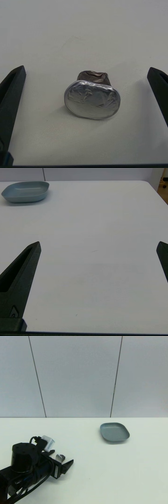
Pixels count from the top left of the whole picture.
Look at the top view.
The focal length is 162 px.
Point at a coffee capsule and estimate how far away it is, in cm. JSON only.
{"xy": [92, 99], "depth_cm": 10.2}
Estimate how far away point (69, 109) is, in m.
0.11
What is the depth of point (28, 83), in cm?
12.7
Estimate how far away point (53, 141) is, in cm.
11.0
